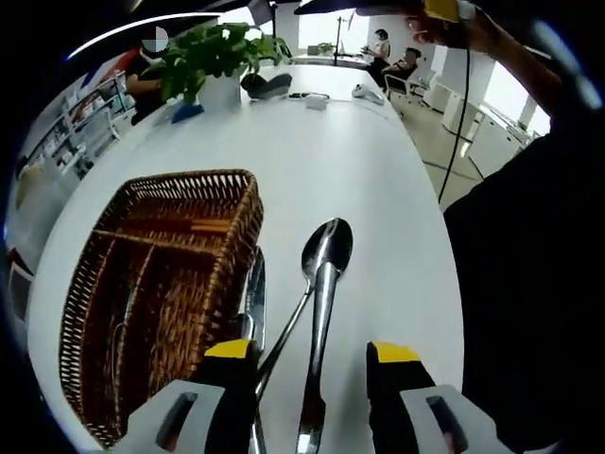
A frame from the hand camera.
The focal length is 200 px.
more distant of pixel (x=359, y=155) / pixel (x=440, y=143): Pixel (x=440, y=143)
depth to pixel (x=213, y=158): 11.6 in
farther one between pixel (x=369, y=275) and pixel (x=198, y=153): Pixel (x=198, y=153)
